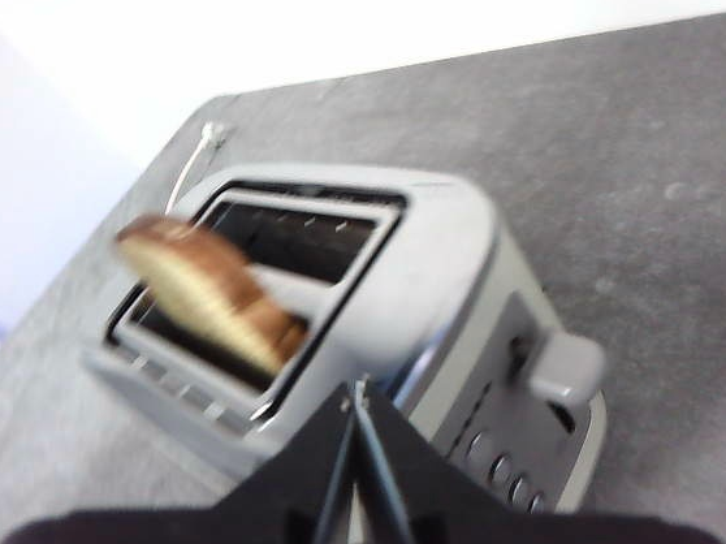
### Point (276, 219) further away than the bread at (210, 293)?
Yes

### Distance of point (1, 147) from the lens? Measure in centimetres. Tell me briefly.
Point (1, 147) appears at a camera distance of 125.9 centimetres.

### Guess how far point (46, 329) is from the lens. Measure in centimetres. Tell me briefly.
The range from the camera to point (46, 329) is 80.5 centimetres.

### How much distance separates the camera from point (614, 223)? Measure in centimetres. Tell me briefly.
In this image, the depth of point (614, 223) is roughly 40.8 centimetres.

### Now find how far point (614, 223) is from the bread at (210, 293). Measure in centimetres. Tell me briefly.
Point (614, 223) lies at a distance from the bread at (210, 293) of about 29.4 centimetres.

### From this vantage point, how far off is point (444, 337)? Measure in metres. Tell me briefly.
From the viewpoint of this photo, point (444, 337) is 0.201 metres away.

